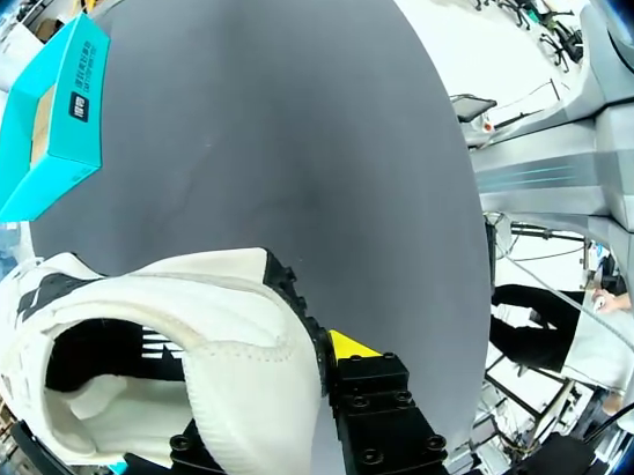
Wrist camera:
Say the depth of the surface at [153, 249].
32.5 cm
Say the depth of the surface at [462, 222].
38.8 cm
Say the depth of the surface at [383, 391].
7.1 cm
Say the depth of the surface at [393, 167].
36.4 cm
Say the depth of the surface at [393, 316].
38.4 cm
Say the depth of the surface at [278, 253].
35.1 cm
